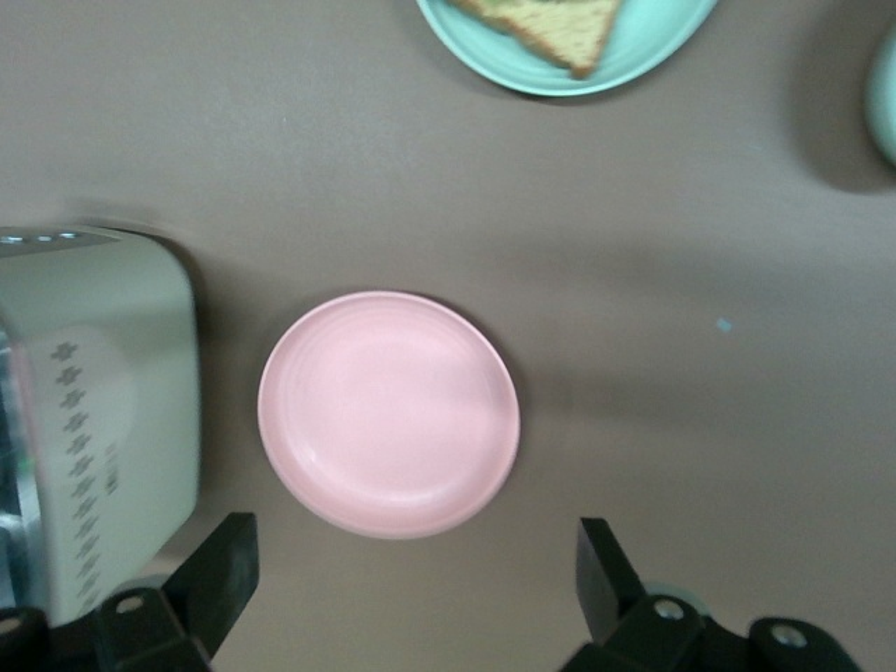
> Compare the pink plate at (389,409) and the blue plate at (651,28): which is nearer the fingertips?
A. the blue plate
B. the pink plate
B
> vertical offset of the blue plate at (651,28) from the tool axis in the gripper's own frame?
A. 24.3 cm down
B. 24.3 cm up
B
